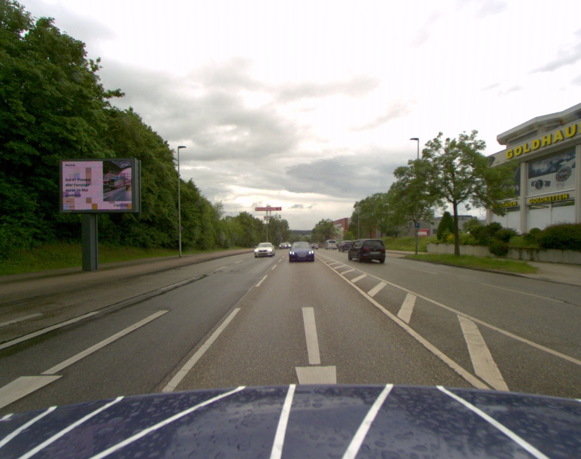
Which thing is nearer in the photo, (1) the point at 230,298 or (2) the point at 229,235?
(1) the point at 230,298

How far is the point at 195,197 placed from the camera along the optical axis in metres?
40.8

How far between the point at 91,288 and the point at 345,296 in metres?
9.21

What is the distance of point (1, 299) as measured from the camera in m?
8.62

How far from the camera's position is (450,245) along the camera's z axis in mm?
31175

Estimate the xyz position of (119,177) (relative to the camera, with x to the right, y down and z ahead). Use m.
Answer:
(-8.61, -2.62, 14.70)

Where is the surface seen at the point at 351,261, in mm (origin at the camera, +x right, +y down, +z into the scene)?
(4503, 2345, 20855)

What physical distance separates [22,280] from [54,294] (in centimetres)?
468

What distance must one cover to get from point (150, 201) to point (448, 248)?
100 feet

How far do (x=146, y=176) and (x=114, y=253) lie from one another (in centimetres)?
704

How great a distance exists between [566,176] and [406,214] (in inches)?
1043

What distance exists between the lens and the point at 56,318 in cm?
664

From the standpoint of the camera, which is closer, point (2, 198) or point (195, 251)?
point (2, 198)

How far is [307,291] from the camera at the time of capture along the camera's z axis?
30.4 feet

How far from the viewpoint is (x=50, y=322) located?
6.45 m

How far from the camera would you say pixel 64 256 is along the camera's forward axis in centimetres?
1873

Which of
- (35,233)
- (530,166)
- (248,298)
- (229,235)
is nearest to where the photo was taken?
(248,298)

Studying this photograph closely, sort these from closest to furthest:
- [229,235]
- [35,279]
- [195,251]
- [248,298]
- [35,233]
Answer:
[248,298] → [35,279] → [35,233] → [195,251] → [229,235]

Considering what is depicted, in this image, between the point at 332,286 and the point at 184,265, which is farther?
the point at 184,265

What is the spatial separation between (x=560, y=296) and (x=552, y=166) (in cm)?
2407

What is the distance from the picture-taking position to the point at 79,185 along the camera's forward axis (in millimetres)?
14708

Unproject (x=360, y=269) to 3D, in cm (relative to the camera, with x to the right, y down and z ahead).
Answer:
(378, 217, 1548)

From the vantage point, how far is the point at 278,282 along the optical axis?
1112cm
